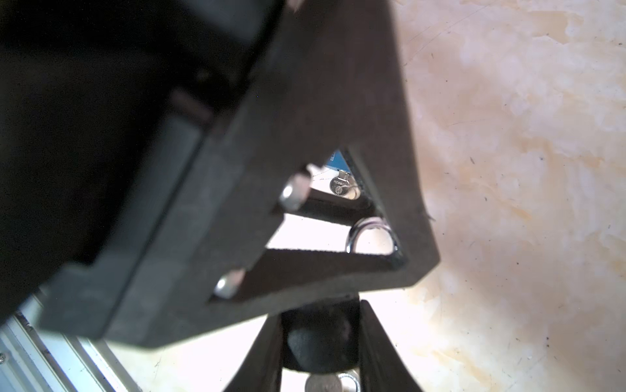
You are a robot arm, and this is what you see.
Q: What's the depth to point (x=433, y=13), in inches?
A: Around 8.5 inches.
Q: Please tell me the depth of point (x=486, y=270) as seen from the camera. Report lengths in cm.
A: Around 19.0 centimeters.
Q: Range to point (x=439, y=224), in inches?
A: Around 7.8 inches.
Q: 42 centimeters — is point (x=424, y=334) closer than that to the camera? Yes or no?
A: Yes.
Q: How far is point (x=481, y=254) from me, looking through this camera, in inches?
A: Around 7.5 inches.
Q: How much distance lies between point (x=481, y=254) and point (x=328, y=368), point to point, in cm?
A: Around 17.6 centimeters.
